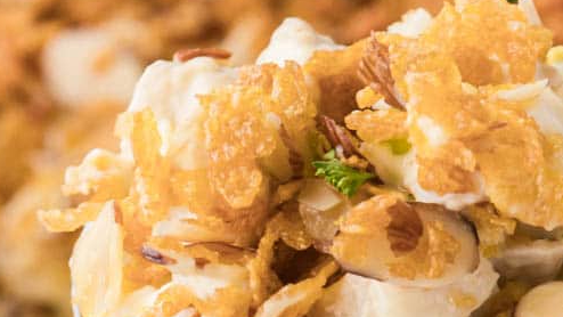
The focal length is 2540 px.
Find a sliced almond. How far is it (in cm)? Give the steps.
Location: (405, 242)
Endpoints: (336, 233), (479, 252)
Size in the image = sqrt((479 - 336)**2 + (252 - 233)**2) = 144 px
True size ~ 1.7 cm
Depth = focal length * true size / size in the image = 2540 * 1.7 / 144 = 30.0 cm
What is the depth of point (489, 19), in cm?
29.8
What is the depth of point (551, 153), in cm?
29.3
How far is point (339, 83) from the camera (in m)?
0.303
